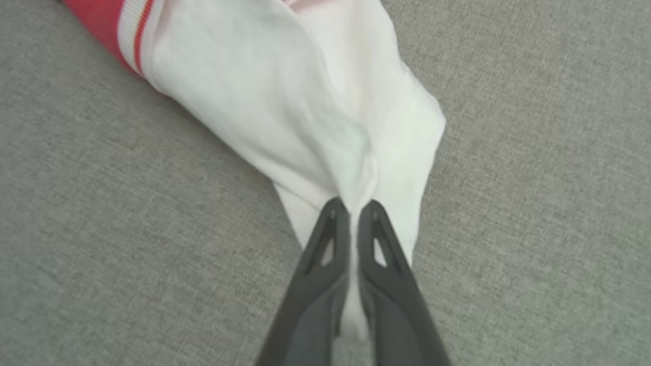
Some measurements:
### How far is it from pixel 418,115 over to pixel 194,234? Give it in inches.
roughly 3.4 in

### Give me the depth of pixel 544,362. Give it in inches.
roughly 5.4 in

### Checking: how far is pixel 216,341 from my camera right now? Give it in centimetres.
roughly 14.0 cm

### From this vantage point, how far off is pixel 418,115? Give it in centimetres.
roughly 13.0 cm

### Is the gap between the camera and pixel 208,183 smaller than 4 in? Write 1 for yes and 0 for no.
0

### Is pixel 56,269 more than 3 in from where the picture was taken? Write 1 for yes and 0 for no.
1

